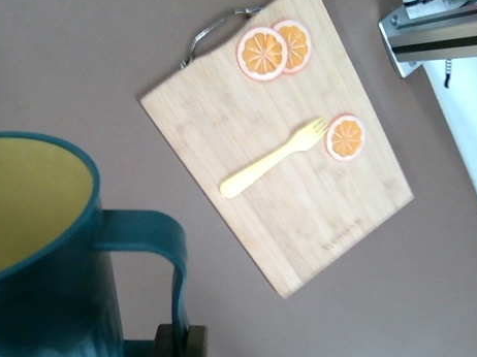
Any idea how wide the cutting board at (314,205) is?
23.8 cm
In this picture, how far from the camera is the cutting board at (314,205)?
53.3 cm
